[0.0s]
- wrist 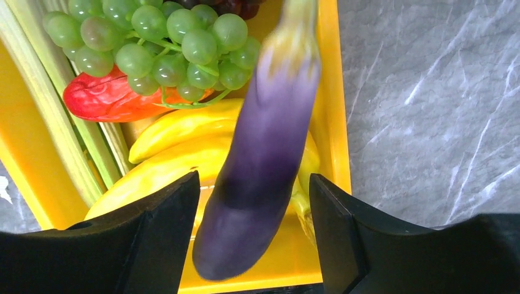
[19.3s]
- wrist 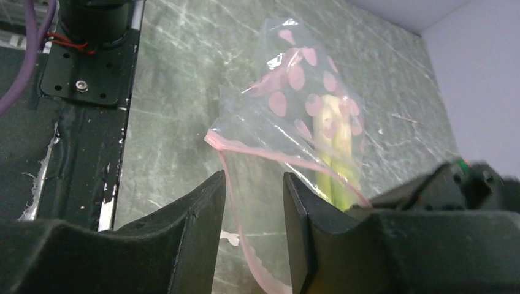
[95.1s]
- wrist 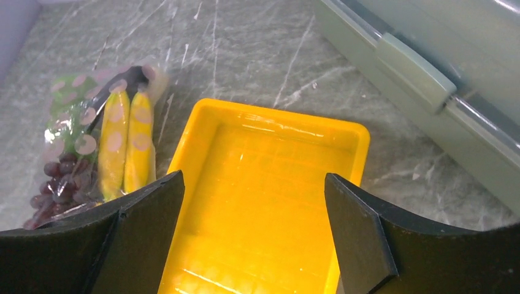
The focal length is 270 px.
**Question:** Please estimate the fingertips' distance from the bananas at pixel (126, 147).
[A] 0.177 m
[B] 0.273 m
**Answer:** B

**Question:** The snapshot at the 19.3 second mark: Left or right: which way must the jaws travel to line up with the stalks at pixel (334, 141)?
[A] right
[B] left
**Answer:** A

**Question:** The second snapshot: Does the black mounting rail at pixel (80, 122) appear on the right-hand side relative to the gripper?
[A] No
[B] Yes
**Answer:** A

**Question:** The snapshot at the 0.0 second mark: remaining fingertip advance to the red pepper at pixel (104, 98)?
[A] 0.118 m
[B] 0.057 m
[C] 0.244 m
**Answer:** B

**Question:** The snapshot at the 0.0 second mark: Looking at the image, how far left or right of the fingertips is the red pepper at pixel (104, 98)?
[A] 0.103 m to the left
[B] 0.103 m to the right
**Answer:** A

